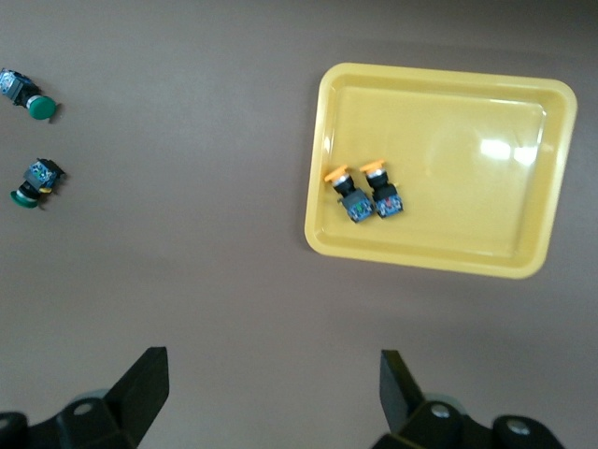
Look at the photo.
[request] What vertical offset, in the gripper frame, lies between the yellow tray at (467, 187) and the gripper's approach axis? Reply in plain English.
[reply] To bring the jaws onto the yellow tray at (467, 187) vertically in the wrist view, the gripper should travel 73 millimetres up.
